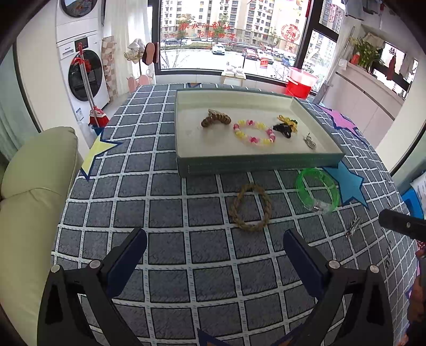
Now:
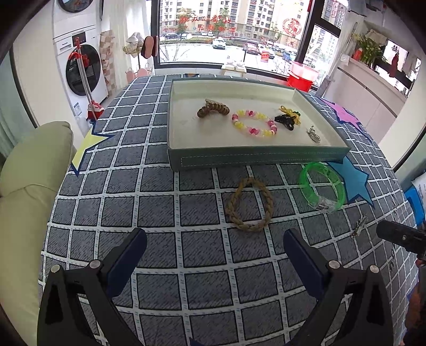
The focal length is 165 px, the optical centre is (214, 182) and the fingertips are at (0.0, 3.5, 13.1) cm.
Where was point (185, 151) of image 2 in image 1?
[191, 159]
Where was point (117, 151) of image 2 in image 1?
[126, 158]
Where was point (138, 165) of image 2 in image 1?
[148, 171]
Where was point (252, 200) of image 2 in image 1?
[252, 203]
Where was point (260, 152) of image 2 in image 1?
[260, 160]
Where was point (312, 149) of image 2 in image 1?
[308, 156]
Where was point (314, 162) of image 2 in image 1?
[310, 168]
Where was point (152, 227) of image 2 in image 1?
[163, 227]
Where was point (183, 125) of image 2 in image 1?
[187, 135]
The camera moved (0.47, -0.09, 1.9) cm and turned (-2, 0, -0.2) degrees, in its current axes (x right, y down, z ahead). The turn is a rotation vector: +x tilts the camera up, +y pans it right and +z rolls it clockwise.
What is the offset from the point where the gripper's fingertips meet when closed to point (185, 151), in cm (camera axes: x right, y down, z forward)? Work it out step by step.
Match in image 1: (191, 159)
Lens distortion: small
With the camera's turn undone = (191, 159) rotated by (2, 0, 0.2) degrees = (191, 153)
Disparity in x = 191 - 185 = 6 px, too small to triangulate
Depth by eye ≈ 15.8 cm
Right of the camera = (x - centre x) · depth / focal length = (185 - 214) · 15.8 / 165 = -2.8 cm
Down from the camera = (y - centre y) · depth / focal length = (151 - 182) · 15.8 / 165 = -3.0 cm
From the fingertips = (right, down, depth) - fingertips = (-2.8, -3.0, 15.8) - (0.0, 3.5, 13.1) = (-2.8, -6.5, 2.7) cm
Between the fingers? no
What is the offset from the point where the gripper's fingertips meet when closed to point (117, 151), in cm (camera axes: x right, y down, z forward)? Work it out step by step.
Match in image 1: (126, 158)
Lens distortion: too large to triangulate
Depth by eye ≈ 19.3 cm
Right of the camera ≈ -13.3 cm
Down from the camera ≈ -4.1 cm
From the fingertips = (right, down, depth) - fingertips = (-13.3, -4.1, 19.3) - (0.0, 3.5, 13.1) = (-13.3, -7.6, 6.2) cm
Between the fingers? no
